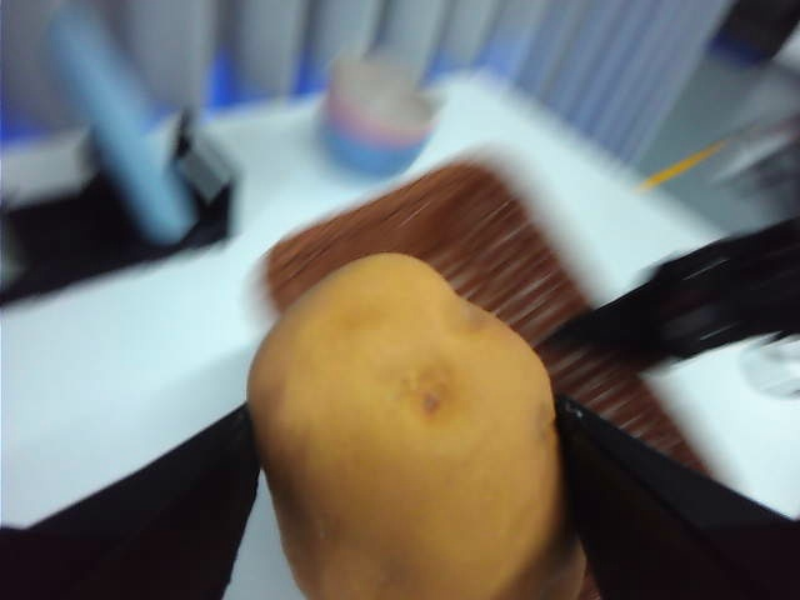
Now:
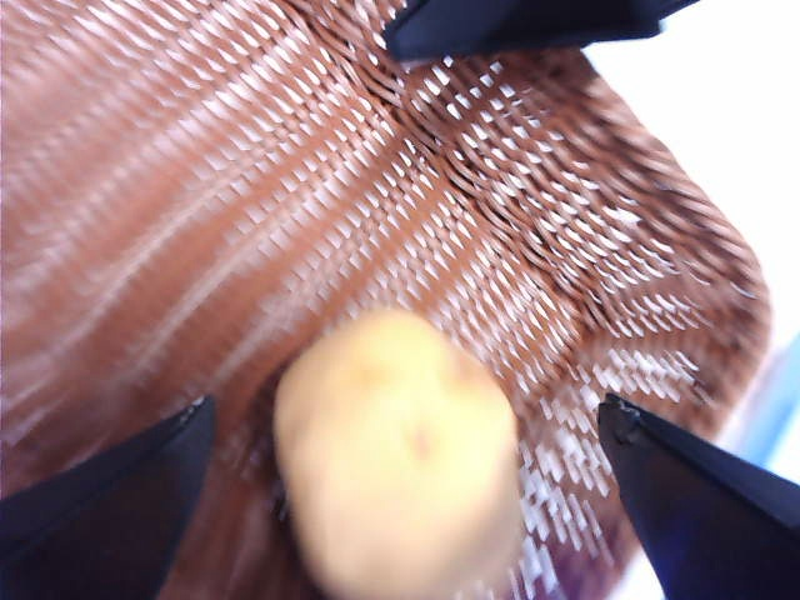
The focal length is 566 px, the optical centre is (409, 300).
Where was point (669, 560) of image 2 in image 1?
on the gripper
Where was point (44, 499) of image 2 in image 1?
on the gripper
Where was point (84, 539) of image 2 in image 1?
on the gripper
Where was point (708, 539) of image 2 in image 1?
on the gripper
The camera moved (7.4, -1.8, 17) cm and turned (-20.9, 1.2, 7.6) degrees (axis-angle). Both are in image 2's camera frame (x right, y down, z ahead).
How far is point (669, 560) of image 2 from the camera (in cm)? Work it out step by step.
Match in image 1: it moves with the camera, so can't triangulate
Estimated depth: about 8.1 cm
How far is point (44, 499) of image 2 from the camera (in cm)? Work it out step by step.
Match in image 1: it moves with the camera, so can't triangulate
Estimated depth: about 6.9 cm
